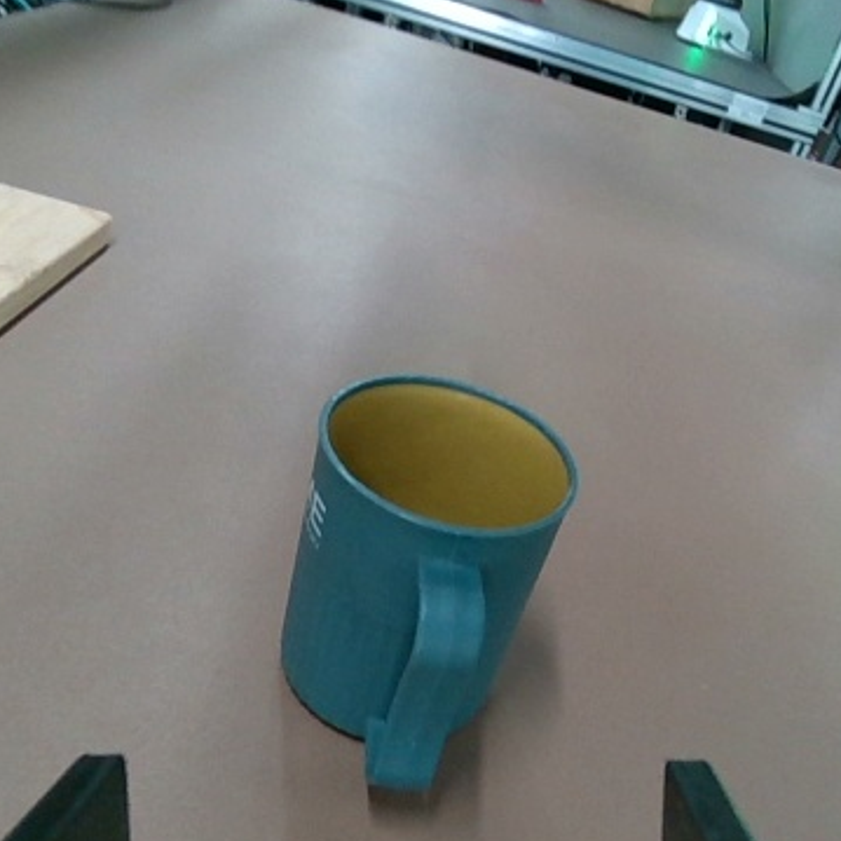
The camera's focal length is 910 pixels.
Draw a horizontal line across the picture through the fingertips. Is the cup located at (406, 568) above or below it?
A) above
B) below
A
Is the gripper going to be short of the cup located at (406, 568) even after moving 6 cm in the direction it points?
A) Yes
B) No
A
